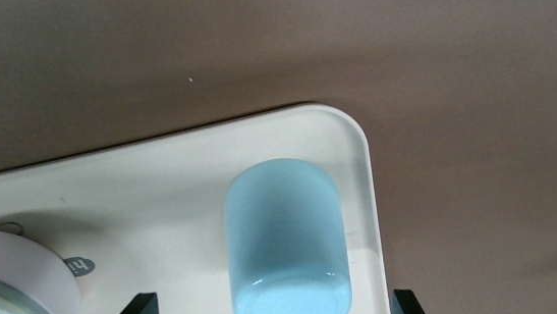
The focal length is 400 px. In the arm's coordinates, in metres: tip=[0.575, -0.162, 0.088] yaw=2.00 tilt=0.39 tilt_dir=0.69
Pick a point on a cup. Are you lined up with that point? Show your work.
Cup: pixel (284, 252)
Where the gripper would land: (277, 292)
Offset right in the image ~ 0.005 m
Offset up in the image ~ 0.008 m
Image right, in the arm's axes = (cos(yaw), sin(yaw)) = (cos(2.00), sin(2.00)) = (-0.416, 0.909)
Image up, in the arm's axes = (-sin(yaw), cos(yaw)) = (-0.909, -0.416)
Move = offset right * image right + offset up * image up = 0.005 * (-0.416, 0.909) + 0.008 * (-0.909, -0.416) = (-0.009, 0.001) m
Goal = tip + move = (0.575, -0.162) + (-0.009, 0.001) = (0.566, -0.161) m
Length of the move = sqrt((-0.009)**2 + 0.001**2) = 0.009 m
Lined up (within 0.02 m)? 0.009 < 0.02, so yes
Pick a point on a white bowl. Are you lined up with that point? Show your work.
White bowl: pixel (4, 309)
Where the gripper would land: (277, 292)
Offset right in the image ~ -0.133 m
Offset up in the image ~ -0.024 m
Image right, in the arm's axes = (cos(yaw), sin(yaw)) = (cos(2.00), sin(2.00)) = (-0.416, 0.909)
Image up, in the arm's axes = (-sin(yaw), cos(yaw)) = (-0.909, -0.416)
Move = offset right * image right + offset up * image up = -0.133 * (-0.416, 0.909) + (-0.024) * (-0.909, -0.416) = (0.077, -0.111) m
Goal = tip + move = (0.575, -0.162) + (0.077, -0.111) = (0.652, -0.273) m
Length of the move = sqrt(0.077**2 + (-0.111)**2) = 0.135 m
Lined up (within 0.02 m)? 0.135 >= 0.02, so no
